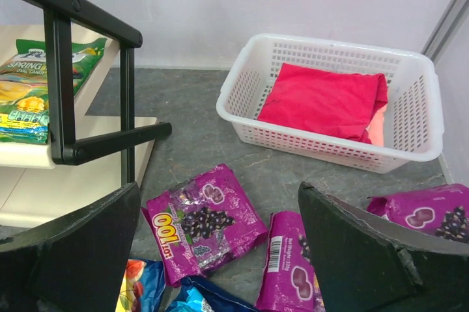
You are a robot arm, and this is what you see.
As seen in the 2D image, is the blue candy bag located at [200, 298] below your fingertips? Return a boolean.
True.
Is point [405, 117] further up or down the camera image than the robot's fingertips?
Point [405, 117] is further up in the camera image.
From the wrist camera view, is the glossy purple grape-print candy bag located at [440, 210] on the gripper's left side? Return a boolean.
false
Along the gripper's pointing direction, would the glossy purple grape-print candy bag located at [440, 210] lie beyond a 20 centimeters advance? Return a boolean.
false
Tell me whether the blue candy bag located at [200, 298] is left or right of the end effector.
The blue candy bag located at [200, 298]? left.
